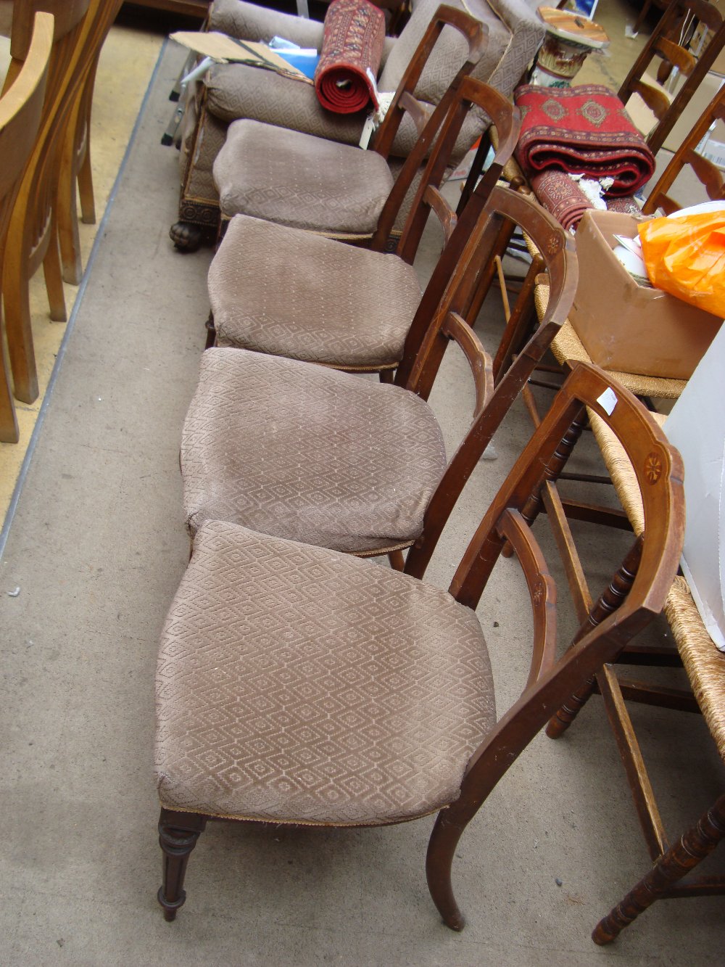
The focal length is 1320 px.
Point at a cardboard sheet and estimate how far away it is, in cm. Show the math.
Location: (236, 51)
Opposite edges: (170, 34), (312, 81)
Size in the image = √((312 - 170)² + (81 - 34)²) = 150 px
Actual size ≈ 37.9 cm
Distance = focal length × actual size / size in the image = 1320 × 37.9 / 150 = 333.5 cm
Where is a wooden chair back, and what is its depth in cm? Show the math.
Location: (544, 592)
Opposite edges: (446, 920), (628, 394)
Size in the image = √((628 - 446)² + (920 - 394)²) = 557 px
Actual size ≈ 75.8 cm
Distance = focal length × actual size / size in the image = 1320 × 75.8 / 557 = 179.6 cm
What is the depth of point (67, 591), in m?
2.389
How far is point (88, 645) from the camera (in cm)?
231.4
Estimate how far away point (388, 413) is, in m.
2.329
